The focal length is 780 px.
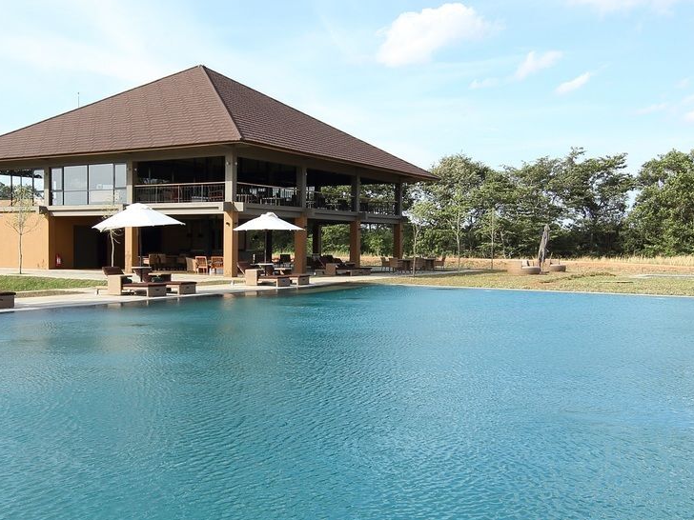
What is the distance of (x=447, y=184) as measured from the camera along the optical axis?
47410 mm

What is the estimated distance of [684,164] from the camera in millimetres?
49632

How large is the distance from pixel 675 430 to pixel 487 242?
130 ft

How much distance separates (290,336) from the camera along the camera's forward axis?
46.5 feet

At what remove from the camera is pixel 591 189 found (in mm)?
51030

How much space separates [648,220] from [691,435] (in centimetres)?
4392

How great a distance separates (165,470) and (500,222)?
42.8 metres

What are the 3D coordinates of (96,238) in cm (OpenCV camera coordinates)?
(-1113, -91, 3311)

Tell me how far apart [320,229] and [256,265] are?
56.6ft

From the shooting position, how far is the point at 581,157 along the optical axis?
51.0 m

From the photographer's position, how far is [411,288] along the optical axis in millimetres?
26541

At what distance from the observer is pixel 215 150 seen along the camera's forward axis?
27.3m

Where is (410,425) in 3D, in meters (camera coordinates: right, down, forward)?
(0.58, 1.67, 7.88)

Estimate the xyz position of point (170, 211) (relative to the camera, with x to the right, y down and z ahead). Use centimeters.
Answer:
(-689, -180, 2912)

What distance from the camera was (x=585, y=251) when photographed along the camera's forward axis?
49818 millimetres

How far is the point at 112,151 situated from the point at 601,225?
33289 millimetres

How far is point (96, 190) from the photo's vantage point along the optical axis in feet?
100

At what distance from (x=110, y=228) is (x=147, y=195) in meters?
4.66
